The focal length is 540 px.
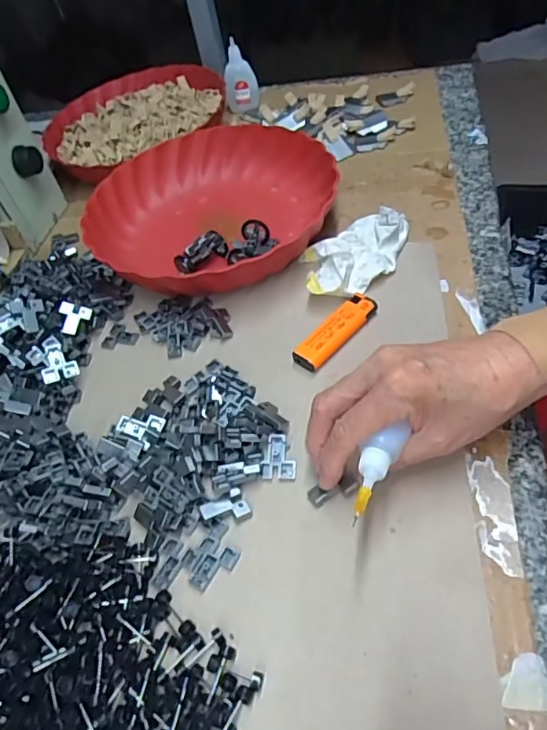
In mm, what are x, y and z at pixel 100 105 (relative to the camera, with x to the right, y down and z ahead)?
(-242, -364, 753)

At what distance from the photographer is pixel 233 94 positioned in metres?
0.738

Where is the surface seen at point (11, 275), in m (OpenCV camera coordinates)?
(-0.263, -0.090, 0.538)

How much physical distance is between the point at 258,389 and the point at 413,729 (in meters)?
0.234

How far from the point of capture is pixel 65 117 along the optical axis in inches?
28.95

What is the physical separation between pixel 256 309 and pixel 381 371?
18.8 centimetres

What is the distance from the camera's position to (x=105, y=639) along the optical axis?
0.968 ft

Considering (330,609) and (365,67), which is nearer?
(330,609)

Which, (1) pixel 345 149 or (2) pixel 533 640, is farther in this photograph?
(1) pixel 345 149

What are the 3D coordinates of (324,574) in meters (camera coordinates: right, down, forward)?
(0.030, 0.122, 0.313)

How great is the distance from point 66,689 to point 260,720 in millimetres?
100

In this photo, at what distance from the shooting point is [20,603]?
30.3cm

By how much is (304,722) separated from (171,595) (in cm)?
10.0

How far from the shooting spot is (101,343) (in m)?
0.477

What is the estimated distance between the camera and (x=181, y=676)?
11.15 inches

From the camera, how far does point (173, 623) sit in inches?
11.94

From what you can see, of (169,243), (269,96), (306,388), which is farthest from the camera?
(269,96)

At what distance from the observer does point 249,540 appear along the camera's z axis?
33.5 centimetres

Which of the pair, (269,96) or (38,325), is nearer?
(38,325)

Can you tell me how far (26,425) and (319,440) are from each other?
0.224 m

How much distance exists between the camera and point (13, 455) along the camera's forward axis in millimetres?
386

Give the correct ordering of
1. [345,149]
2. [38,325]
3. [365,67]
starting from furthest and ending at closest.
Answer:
1. [365,67]
2. [345,149]
3. [38,325]

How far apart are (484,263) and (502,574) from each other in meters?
0.281
